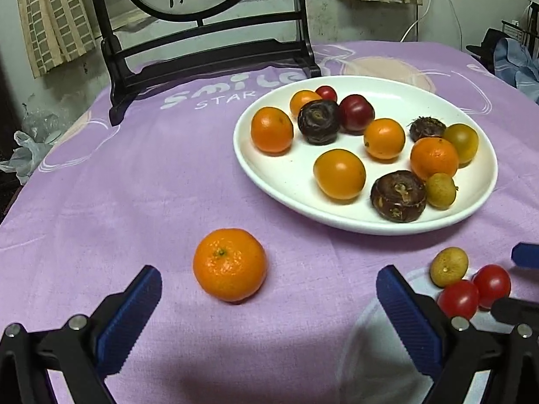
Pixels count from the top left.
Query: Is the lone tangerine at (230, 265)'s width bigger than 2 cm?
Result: Yes
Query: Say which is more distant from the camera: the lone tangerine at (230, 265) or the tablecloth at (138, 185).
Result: The tablecloth
